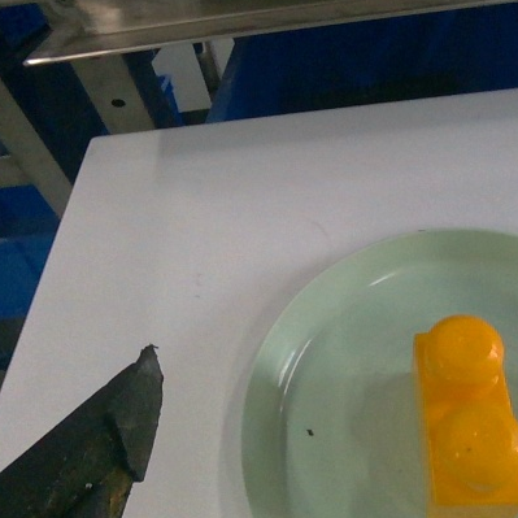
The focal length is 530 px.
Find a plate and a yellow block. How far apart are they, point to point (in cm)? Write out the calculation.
Plate: at (333, 470), depth ≈ 20.8 cm
Yellow block: at (474, 440), depth ≈ 15.6 cm
Gap in the image plane ≈ 5.1 cm
Depth gap = 20.8 − 15.6 = 5.2 cm
Total distance = √(gap in the image plane² + depth gap²) = √(5.1² + 5.2²) = 7.3 cm
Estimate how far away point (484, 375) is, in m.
0.168
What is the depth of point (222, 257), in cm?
28.9
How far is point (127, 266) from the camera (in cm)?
29.5
